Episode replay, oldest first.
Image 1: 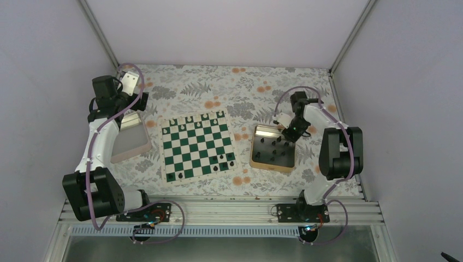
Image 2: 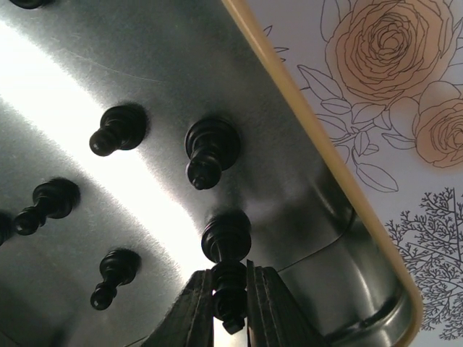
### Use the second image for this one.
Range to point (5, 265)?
14.0 centimetres

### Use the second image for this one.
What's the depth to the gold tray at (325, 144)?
6.2 centimetres

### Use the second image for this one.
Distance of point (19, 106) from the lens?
11.2 centimetres

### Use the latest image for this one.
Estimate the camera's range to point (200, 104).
11.0 centimetres

